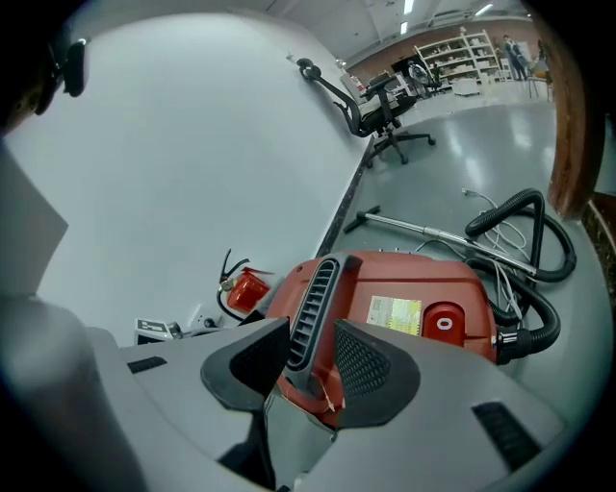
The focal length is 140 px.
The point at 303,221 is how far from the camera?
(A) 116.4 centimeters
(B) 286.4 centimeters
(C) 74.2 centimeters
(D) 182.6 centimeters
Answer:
C
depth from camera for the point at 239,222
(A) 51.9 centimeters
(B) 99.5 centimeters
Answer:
A
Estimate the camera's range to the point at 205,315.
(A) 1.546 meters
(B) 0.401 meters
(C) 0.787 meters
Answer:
B
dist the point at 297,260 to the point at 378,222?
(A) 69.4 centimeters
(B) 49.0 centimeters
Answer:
B
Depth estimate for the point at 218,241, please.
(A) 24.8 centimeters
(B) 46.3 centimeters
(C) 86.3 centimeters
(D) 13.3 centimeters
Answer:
B
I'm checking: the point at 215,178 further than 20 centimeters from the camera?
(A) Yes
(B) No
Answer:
A
